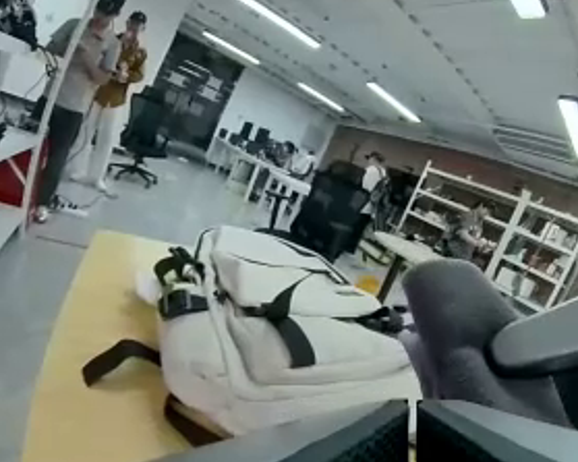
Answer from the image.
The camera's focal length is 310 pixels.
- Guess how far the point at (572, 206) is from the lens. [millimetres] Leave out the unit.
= 3139
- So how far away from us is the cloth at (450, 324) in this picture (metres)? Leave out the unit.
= 0.147
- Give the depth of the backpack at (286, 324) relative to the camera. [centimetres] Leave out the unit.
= 32.7
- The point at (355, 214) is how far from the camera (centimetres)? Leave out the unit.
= 229.9
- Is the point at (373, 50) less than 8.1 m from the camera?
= yes
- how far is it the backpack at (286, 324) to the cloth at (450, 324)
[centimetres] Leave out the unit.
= 20.6
